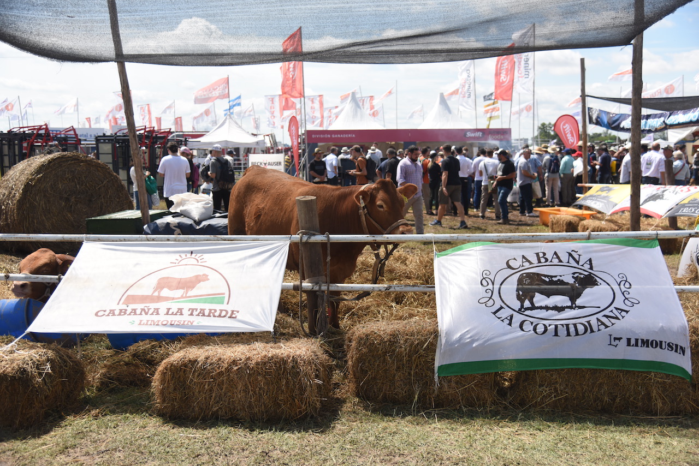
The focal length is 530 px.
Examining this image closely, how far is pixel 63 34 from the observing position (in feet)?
13.4

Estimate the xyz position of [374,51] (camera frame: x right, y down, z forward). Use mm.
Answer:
(206, -1473, 4285)

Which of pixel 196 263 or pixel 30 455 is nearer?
pixel 30 455

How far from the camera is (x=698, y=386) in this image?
3346 mm

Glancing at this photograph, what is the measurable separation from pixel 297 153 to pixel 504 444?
15.9 metres

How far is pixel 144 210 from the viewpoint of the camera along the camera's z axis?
5.84 metres

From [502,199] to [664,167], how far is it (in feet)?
14.6

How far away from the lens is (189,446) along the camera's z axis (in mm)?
2963

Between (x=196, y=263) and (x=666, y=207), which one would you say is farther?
(x=666, y=207)

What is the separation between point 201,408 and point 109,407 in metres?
0.70

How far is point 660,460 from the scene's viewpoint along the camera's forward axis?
2758 millimetres

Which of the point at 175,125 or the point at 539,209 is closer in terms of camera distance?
the point at 539,209

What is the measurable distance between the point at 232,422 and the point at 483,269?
1.94m

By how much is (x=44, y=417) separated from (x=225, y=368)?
1201 mm

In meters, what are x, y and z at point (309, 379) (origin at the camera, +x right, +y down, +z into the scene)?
(-0.25, 0.90, 3.25)

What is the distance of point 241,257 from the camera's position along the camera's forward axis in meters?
3.90

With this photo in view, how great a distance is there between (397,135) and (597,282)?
25526 millimetres

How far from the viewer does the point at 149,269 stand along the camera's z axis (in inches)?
152

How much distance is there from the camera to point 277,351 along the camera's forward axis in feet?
10.9

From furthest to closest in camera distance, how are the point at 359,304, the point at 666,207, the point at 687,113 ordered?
the point at 687,113
the point at 666,207
the point at 359,304

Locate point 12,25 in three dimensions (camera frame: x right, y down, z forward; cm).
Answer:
(-250, -154, 392)

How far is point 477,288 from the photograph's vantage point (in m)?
3.59

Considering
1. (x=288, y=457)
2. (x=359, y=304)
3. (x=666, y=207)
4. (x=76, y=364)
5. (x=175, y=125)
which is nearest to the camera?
(x=288, y=457)
